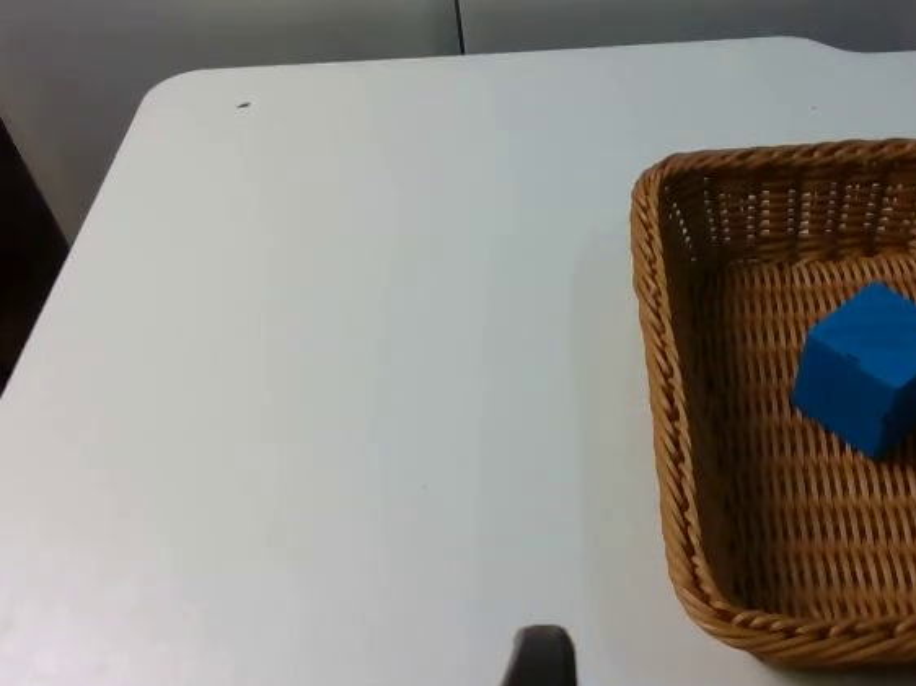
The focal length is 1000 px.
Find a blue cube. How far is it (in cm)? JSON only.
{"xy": [876, 367], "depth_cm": 44.5}
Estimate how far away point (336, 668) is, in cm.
43.7
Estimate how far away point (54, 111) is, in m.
0.92
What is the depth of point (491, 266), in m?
0.61
